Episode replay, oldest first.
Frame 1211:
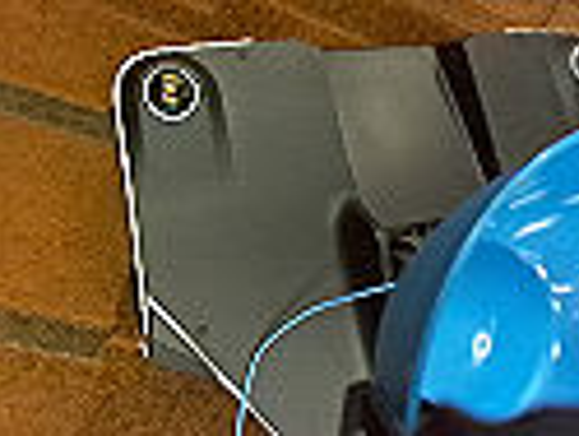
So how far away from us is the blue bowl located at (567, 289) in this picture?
approximately 178 millimeters
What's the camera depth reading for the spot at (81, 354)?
approximately 658 millimeters
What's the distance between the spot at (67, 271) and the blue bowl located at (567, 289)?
approximately 667 millimeters
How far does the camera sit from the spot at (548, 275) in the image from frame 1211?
approximately 178 millimeters
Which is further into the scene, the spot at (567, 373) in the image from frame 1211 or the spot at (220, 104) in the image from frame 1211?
the spot at (220, 104) in the image from frame 1211
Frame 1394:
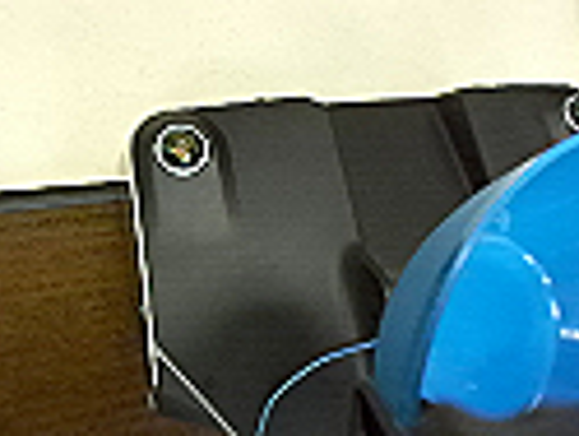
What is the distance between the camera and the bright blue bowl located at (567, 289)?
approximately 186 millimeters
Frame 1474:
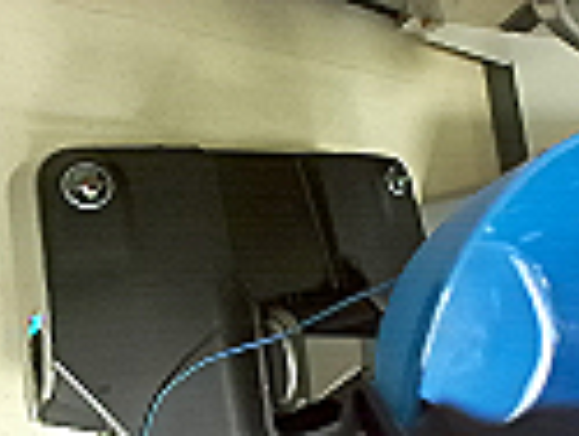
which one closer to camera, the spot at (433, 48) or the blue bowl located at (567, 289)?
the blue bowl located at (567, 289)
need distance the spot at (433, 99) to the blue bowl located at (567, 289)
approximately 1320 millimeters
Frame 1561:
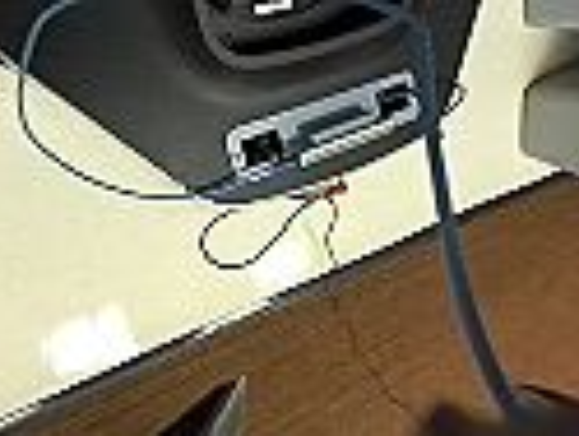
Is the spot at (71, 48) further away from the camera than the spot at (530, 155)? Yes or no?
no
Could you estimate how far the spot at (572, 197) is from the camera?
approximately 1247 millimeters
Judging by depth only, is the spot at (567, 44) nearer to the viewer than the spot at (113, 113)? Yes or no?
no
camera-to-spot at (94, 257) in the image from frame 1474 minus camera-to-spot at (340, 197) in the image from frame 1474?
approximately -221 millimeters
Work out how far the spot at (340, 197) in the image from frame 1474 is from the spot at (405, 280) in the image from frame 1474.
approximately 582 millimeters
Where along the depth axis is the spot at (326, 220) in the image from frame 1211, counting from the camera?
approximately 431 millimeters
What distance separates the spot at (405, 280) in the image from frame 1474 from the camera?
approximately 145 millimeters
